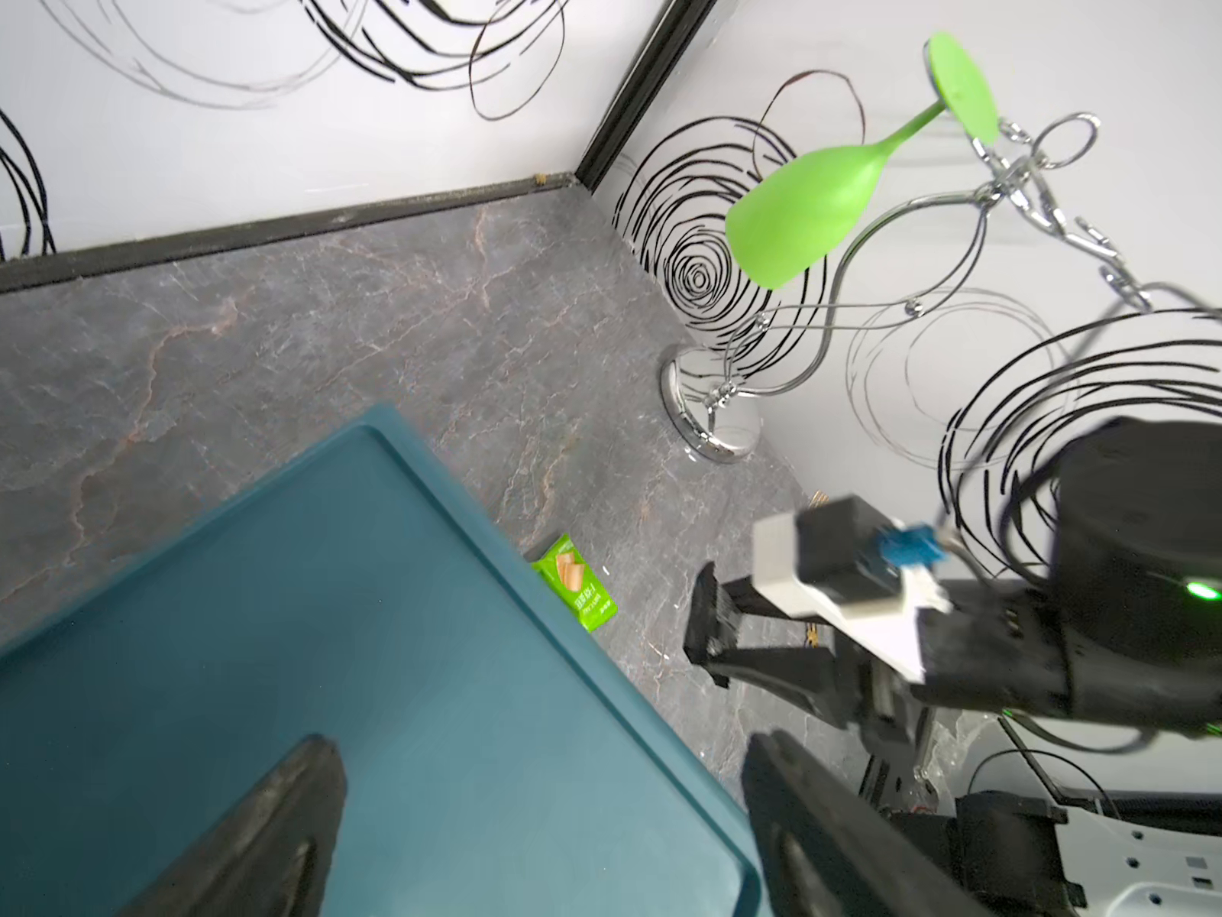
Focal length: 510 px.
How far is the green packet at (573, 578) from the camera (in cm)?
41.0
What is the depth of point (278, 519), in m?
0.142
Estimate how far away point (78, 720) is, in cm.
10.8
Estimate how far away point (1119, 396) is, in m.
0.495
